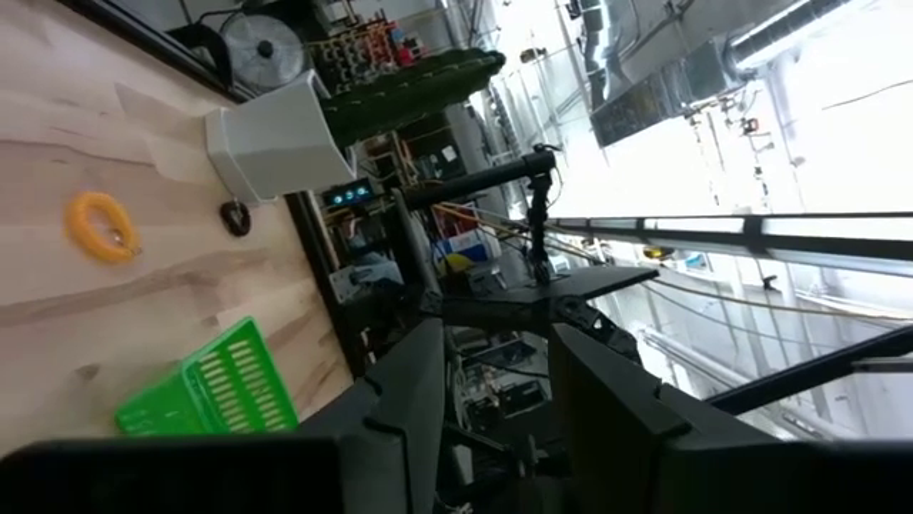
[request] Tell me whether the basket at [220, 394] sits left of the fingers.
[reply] yes
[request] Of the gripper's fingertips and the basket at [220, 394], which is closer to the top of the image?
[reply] the gripper's fingertips
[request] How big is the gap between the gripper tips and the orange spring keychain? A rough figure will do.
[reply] 35 cm
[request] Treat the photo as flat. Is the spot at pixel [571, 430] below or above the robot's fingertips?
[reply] below
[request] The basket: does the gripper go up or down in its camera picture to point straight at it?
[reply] down
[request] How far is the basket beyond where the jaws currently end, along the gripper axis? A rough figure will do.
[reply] 22 cm
